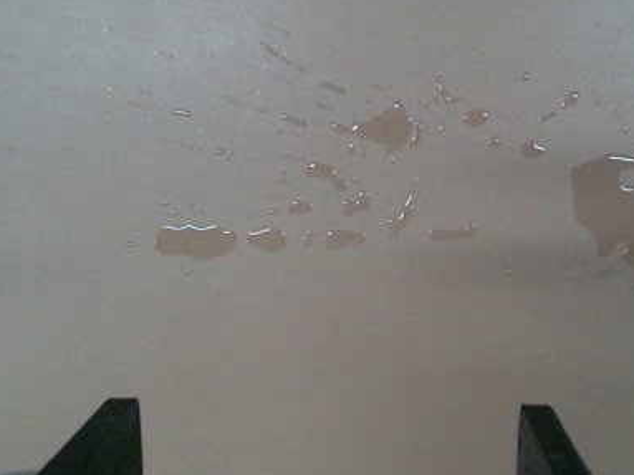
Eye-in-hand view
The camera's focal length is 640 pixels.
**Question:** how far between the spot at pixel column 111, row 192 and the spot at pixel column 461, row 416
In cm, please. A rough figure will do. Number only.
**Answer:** 38

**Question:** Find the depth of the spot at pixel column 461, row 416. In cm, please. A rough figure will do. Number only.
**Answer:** 61

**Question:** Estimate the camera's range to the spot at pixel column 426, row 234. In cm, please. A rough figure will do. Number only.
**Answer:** 57

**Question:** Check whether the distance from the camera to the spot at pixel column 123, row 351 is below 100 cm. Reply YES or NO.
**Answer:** YES

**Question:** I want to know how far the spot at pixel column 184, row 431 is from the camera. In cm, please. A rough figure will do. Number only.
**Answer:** 64

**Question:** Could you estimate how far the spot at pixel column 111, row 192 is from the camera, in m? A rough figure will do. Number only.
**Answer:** 0.59

